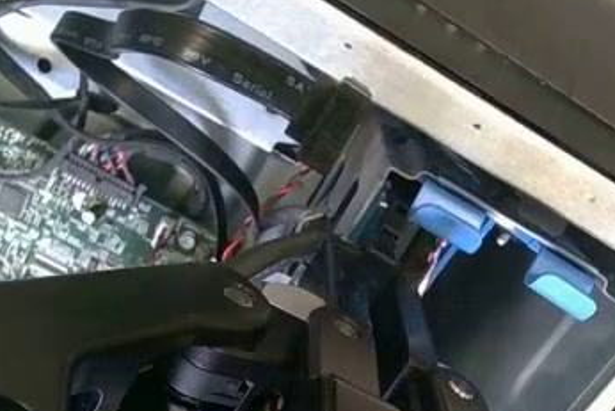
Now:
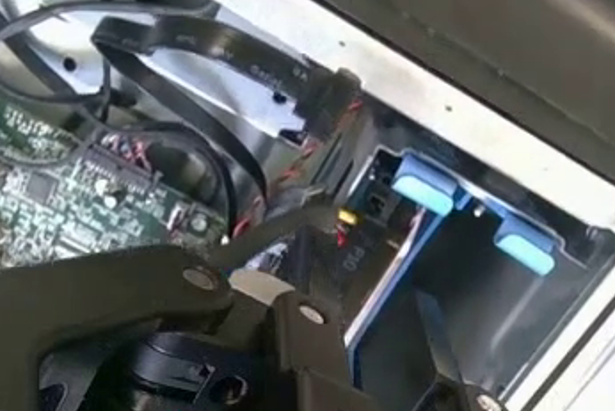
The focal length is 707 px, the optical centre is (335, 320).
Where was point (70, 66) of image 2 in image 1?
[44, 68]
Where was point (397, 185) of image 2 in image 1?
[415, 217]
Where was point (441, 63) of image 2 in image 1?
[470, 70]
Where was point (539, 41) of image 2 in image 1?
[590, 45]
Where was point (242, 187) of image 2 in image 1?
[232, 205]
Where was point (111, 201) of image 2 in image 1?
[89, 216]
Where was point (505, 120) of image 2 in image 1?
[546, 140]
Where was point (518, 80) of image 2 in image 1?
[563, 93]
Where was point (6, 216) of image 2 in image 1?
out of view
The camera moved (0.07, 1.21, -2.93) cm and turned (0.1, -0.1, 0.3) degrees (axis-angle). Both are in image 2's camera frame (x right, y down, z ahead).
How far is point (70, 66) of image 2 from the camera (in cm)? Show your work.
In image 1: (44, 68)
Lens distortion: small
With the camera's turn undone = (44, 68) rotated by (-0.1, 0.1, -0.3) degrees = (44, 71)
Parallax in x = 44 - 70 = -26 px
Pixels from centre = 44 - 335 = -291 px
Depth = (focal length * move right - pixels from centre * move ahead) / parallax = (707 * 0.07 - (-291) * (-2.93)) / (-26) = (49.49 - 852.63) / (-26) = -803.14 / (-26) = 30.9 cm
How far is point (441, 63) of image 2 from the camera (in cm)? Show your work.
In image 1: (470, 70)
Lens distortion: small
With the camera's turn undone = (470, 70) rotated by (-0.1, 0.1, -0.3) degrees = (470, 71)
Parallax in x = 470 - 441 = 29 px
Pixels from centre = 470 - 335 = 135 px
Depth = (focal length * move right - pixels from centre * move ahead) / parallax = (707 * 0.07 - 135 * (-2.93)) / 29 = (49.49 - (-395.55)) / 29 = 445.04 / 29 = 15.3 cm
